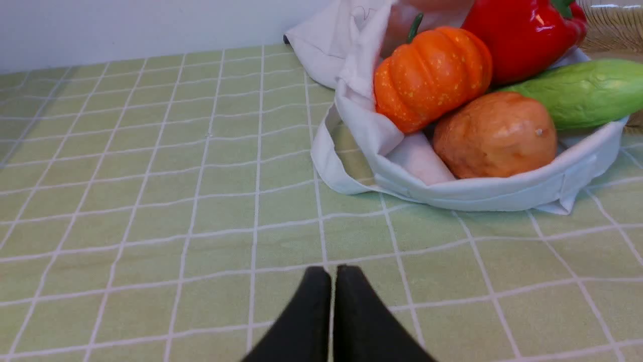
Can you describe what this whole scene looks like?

A table is covered with a pale green cloth that has a grid of white lines. Toward the upper right, a white, cloth-like holder contains several vegetable-like items, including an orange pumpkin-shaped one, a red pepper and a long green one. The dark tips of a gripper show at the bottom edge.

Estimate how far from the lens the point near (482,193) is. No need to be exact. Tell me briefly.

279 millimetres or so.

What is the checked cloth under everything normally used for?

It is normally used to cover and protect a table.

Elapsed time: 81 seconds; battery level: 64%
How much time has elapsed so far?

81 seconds

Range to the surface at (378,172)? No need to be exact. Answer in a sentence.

It's roughly 302 millimetres from the lens.

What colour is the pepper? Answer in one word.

Red

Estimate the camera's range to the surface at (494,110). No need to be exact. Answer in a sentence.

It's roughly 277 millimetres from the lens.

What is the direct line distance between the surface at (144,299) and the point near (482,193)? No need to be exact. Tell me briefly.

Estimated: 219 millimetres.

